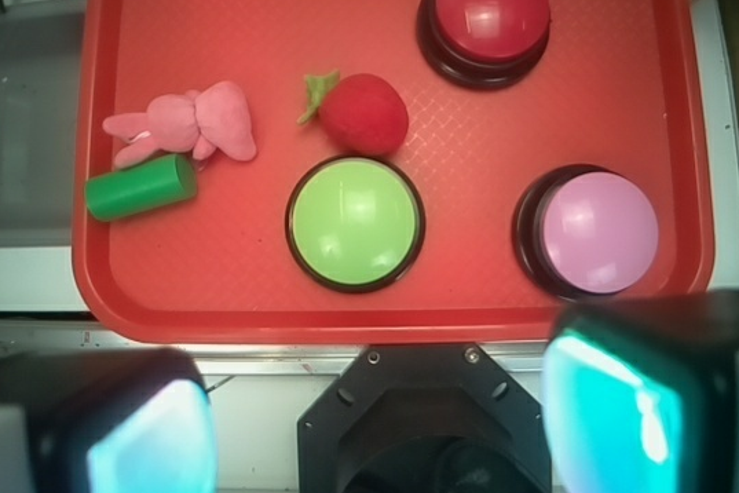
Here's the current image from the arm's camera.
Operator: In the picture, is the pink button at (597, 232) further left or further right than the green button at (354, 221)?
Robot: right
Operator: Which side of the green button at (354, 221) is the red button at (491, 8) on in the image, left or right?
Robot: right
Operator: On the screen, to get to the pink button at (597, 232), which vertical direction does the red button at (491, 8) need to take?
Robot: down
